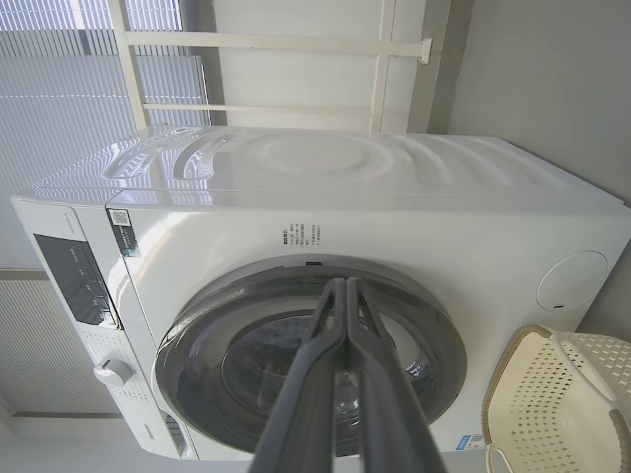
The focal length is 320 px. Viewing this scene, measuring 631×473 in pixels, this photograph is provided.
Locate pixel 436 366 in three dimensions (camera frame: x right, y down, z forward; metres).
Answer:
(0.182, 0.195, 0.469)

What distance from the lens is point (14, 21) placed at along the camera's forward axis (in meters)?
1.00

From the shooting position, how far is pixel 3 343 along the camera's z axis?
164.0 cm

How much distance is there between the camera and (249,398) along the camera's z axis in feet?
1.76

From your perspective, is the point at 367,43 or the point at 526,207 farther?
the point at 367,43

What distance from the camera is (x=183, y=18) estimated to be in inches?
38.77

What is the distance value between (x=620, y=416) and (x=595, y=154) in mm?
398

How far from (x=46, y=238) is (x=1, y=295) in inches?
62.48

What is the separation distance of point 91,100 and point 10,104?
0.29 m

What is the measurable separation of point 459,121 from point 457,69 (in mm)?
150

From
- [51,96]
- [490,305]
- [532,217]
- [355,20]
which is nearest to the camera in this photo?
[532,217]

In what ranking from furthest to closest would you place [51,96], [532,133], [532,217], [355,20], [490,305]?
[51,96]
[355,20]
[532,133]
[490,305]
[532,217]

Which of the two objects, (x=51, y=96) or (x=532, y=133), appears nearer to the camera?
(x=532, y=133)

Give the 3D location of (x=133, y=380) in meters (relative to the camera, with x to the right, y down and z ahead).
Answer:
(-0.289, 0.230, 0.523)

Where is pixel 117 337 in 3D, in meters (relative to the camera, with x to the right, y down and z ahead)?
(-0.282, 0.145, 0.471)

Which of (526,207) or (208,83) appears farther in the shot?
(208,83)

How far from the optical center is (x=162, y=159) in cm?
48.7

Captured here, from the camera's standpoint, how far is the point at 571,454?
47.0cm

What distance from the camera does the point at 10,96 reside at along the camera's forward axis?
1.11m

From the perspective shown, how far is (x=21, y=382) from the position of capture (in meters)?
1.78

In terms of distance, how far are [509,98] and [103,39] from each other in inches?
47.40

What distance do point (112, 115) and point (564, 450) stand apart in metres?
1.50

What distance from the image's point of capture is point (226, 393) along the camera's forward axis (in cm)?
51.2
